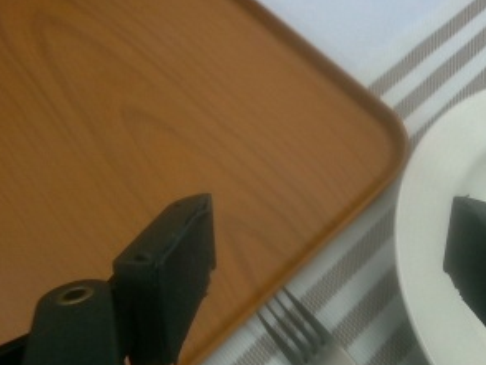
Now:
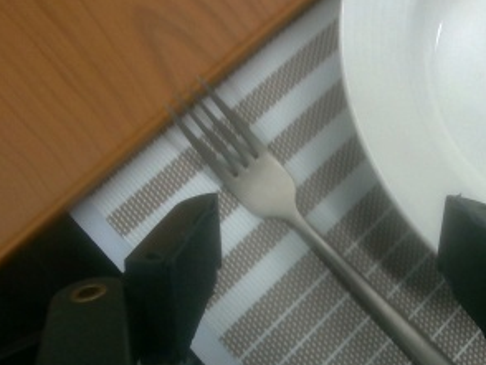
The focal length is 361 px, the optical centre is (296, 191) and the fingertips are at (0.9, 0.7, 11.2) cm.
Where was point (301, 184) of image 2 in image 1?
out of view
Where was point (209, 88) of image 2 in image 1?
[282, 283]
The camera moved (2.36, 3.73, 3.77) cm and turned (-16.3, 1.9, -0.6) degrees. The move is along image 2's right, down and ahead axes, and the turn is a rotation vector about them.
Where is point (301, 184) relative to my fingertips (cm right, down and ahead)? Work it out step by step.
Same point in image 1: out of view, so can't triangulate
Depth by eye ≈ 15.6 cm
Right of the camera = (x - centre x) * depth / focal length = (301 - 296) * 15.6 / 361 = 0.2 cm
Down from the camera = (y - centre y) * depth / focal length = (184 - 191) * 15.6 / 361 = -0.3 cm
From the fingertips = (right, down, depth) - fingertips = (0.2, -0.3, 15.6) - (0.9, 0.7, 11.2) = (-0.7, -1.0, 4.4) cm
If I closed now, would that point be between the fingertips? no
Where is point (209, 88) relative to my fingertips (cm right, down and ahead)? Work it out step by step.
Same point in image 1: (282, 283)
Lens distortion: small
Without the rotation = (282, 283) rotated by (16.3, -1.9, 0.6) degrees = (270, 178)
Disparity in y = 178 - 88 = 90 px
Pixels from centre = 178 - 191 = -13 px
Depth = (focal length * move down - pixels from centre * move ahead) / disparity = (361 * 3.73 - (-13) * 3.77) / 90 = (1346.53 - (-49.01)) / 90 = 1395.54 / 90 = 15.5 cm
Right of the camera = (x - centre x) * depth / focal length = (209 - 296) * 15.5 / 361 = -3.7 cm
Down from the camera = (y - centre y) * depth / focal length = (88 - 191) * 15.5 / 361 = -4.4 cm
From the fingertips = (right, down, depth) - fingertips = (-3.7, -4.4, 15.5) - (0.9, 0.7, 11.2) = (-4.6, -5.1, 4.3) cm
If I closed now, would that point be between the fingertips? no
